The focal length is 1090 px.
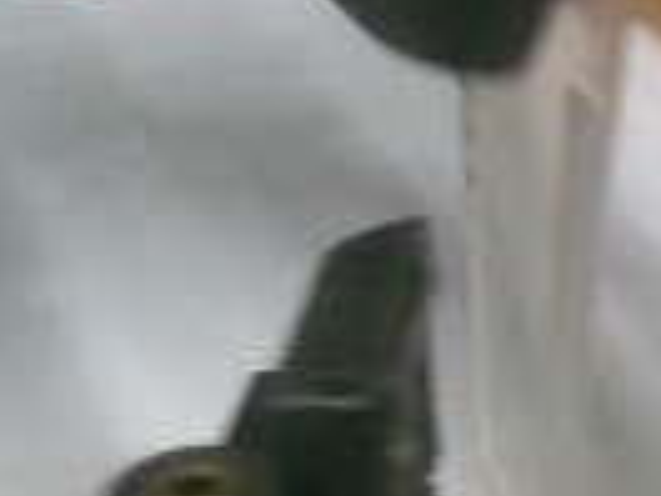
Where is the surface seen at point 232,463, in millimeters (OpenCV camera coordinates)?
(-6, 15, 75)

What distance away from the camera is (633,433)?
0.772 ft

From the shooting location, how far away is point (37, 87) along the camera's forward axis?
13.79 inches

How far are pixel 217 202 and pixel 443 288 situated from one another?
0.07 m

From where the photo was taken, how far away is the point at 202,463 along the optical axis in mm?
76

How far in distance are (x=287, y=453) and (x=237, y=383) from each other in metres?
0.18

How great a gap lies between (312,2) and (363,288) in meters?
0.28

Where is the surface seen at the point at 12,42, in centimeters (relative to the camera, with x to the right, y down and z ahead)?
(-10.1, -6.6, 36.8)

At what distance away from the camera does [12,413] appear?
26.6cm

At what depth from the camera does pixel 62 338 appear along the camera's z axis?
280mm

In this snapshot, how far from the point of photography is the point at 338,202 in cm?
29.8

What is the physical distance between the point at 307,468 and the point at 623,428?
0.17 m

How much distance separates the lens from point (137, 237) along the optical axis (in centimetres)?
30.0

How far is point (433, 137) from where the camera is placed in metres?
0.31

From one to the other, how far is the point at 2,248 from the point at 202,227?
0.05 meters

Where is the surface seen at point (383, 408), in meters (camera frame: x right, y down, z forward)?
(0.004, 0.011, 0.077)

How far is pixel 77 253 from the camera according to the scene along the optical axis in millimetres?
299
